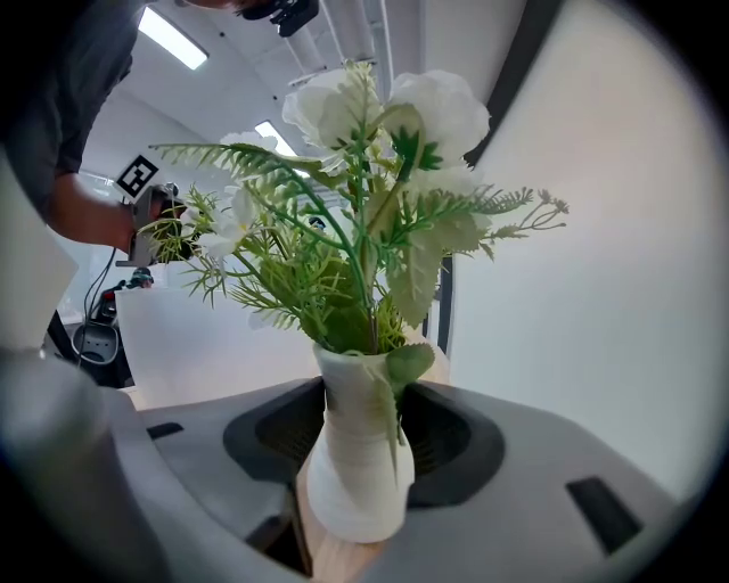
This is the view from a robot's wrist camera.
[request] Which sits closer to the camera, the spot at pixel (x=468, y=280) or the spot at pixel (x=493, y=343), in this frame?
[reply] the spot at pixel (x=493, y=343)
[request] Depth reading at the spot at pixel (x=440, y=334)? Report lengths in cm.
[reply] 138.8 cm
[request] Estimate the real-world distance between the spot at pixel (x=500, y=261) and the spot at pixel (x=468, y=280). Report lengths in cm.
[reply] 37.9 cm
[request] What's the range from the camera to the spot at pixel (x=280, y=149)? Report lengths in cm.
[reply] 165.3 cm
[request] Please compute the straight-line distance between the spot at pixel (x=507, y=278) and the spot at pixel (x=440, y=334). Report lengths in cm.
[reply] 85.9 cm
